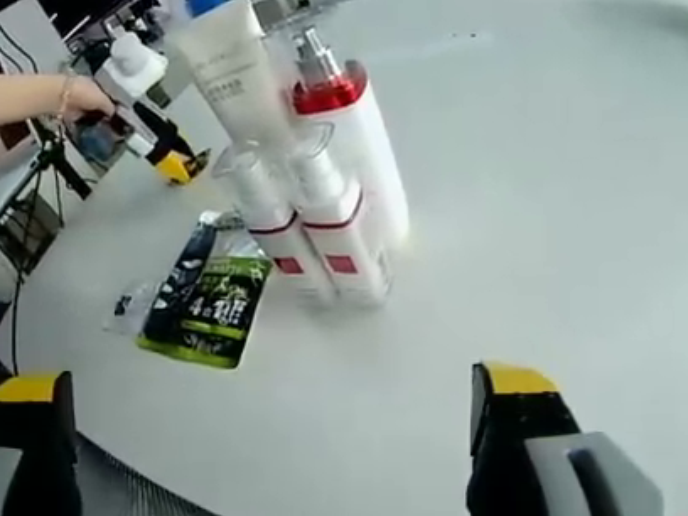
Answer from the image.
the bottles at <307, 174> distance from viewpoint (mm):
152
depth difference (pixel <402, 5> farther than pixel <91, 417>) (mm):
429
greater camera distance (pixel <263, 96>, pixel <402, 19>):
pixel <402, 19>
